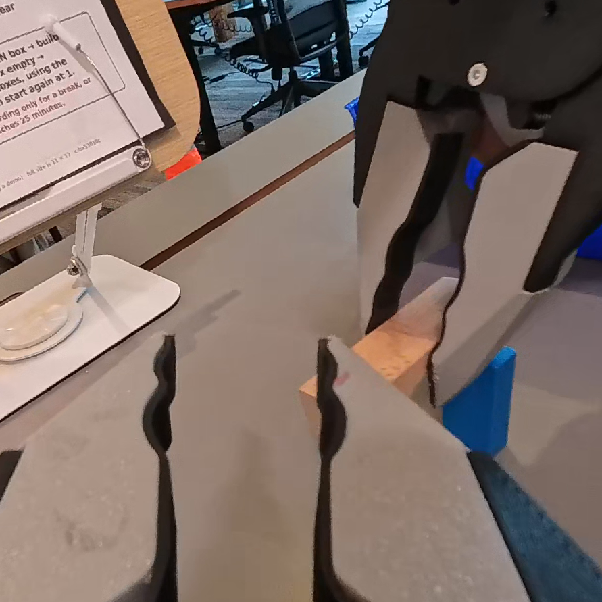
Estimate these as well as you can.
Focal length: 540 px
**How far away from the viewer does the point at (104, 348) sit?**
About 41.2 centimeters.

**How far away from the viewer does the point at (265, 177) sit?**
About 65.3 centimeters.

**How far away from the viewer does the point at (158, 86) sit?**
About 39.8 centimeters.

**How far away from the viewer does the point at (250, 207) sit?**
About 59.2 centimeters.

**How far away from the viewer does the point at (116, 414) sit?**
About 9.6 centimeters.

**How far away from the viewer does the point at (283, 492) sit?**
About 27.4 centimeters.

